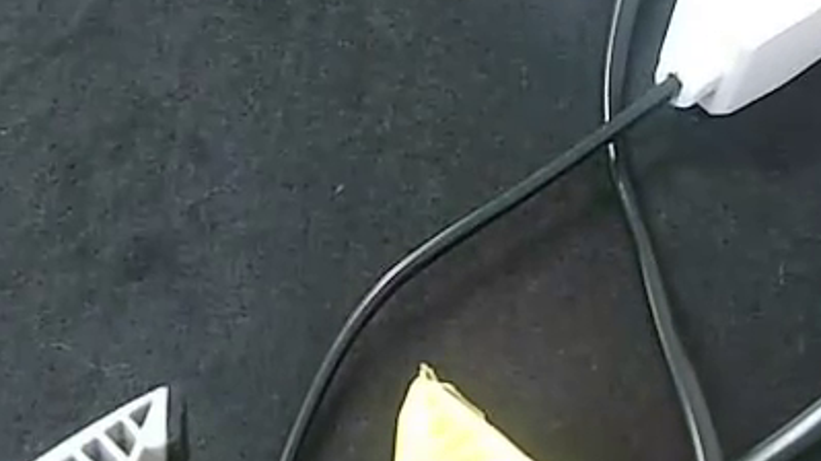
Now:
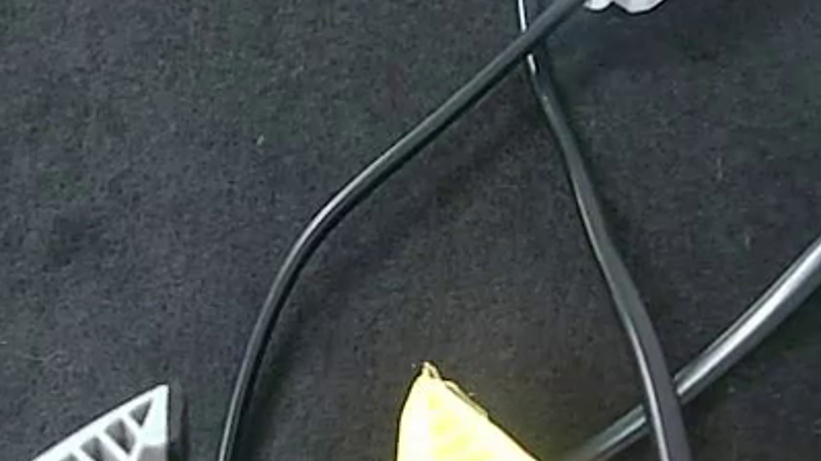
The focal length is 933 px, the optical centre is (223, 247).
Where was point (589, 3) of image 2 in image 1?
[675, 100]
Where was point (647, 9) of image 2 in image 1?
[727, 113]
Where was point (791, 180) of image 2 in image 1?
out of view
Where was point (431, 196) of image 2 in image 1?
[500, 263]
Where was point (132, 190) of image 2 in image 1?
[209, 218]
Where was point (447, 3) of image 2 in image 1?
[534, 80]
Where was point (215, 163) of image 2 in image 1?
[292, 203]
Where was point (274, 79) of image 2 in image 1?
[359, 130]
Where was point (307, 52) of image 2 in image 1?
[393, 109]
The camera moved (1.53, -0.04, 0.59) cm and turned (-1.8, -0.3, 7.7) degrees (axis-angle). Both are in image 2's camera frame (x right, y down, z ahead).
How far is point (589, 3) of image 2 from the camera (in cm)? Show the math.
Match in image 1: (675, 100)
Lens distortion: small
Corrected for the turn = (675, 100) rotated by (1.8, 0.3, -7.7) degrees = (658, 9)
Disparity in x = 658 - 589 = 69 px
Pixels from centre = 658 - 223 = 435 px
Depth = (focal length * move right - pixels from centre * move ahead) / disparity = (933 * 1.53 - 435 * 0.59) / 69 = (1427.49 - 256.65) / 69 = 1170.84 / 69 = 17.0 cm
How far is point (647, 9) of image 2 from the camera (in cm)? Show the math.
Match in image 1: (727, 113)
Lens distortion: small
Corrected for the turn = (727, 113) rotated by (1.8, 0.3, -7.7) degrees = (712, 15)
Disparity in x = 712 - 647 = 65 px
Pixels from centre = 712 - 223 = 489 px
Depth = (focal length * move right - pixels from centre * move ahead) / disparity = (933 * 1.53 - 489 * 0.59) / 65 = (1427.49 - 288.51) / 65 = 1138.98 / 65 = 17.5 cm
